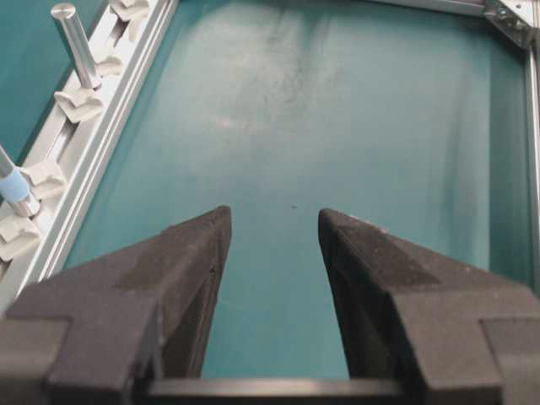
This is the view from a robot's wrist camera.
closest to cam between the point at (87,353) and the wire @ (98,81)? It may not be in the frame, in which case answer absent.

absent

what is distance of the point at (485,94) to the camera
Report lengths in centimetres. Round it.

I'd say 34 cm.

